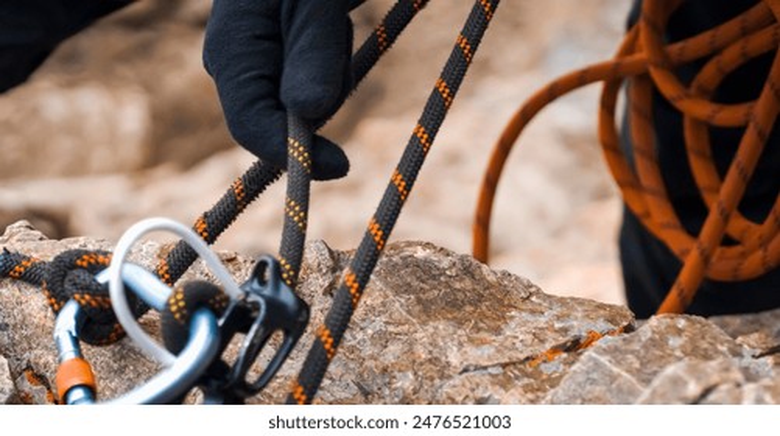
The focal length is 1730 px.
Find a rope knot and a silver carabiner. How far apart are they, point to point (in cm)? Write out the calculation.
Rope knot: at (86, 293), depth ≈ 74.6 cm
Silver carabiner: at (159, 382), depth ≈ 67.3 cm
Difference across the image ≈ 5.2 cm
Depth difference = 74.6 - 67.3 = 7.3 cm
Total distance = √(difference across the image² + depth difference²) = √(5.2² + 7.3²) = 9.0 cm
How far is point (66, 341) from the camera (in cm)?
73.9
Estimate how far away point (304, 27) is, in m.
0.795
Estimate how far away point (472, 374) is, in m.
0.832
